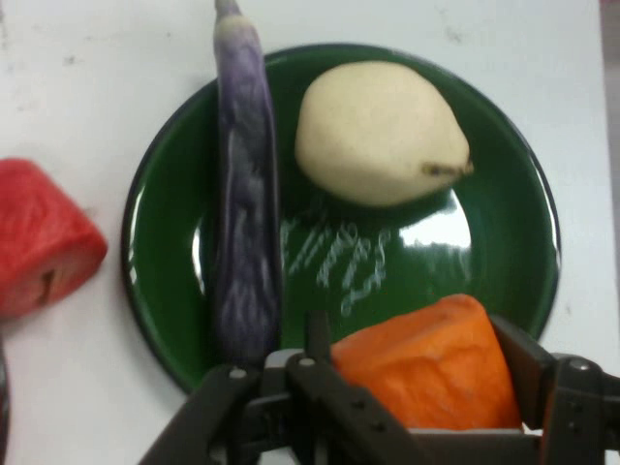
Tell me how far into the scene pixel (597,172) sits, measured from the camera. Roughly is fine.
About 34 cm.
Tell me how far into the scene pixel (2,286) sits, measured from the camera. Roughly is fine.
About 26 cm.
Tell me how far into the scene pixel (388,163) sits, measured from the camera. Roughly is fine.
About 28 cm.
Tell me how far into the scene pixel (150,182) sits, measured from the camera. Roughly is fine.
About 31 cm.
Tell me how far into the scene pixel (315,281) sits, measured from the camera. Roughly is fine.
About 32 cm.
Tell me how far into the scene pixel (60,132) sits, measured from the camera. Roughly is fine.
About 35 cm.
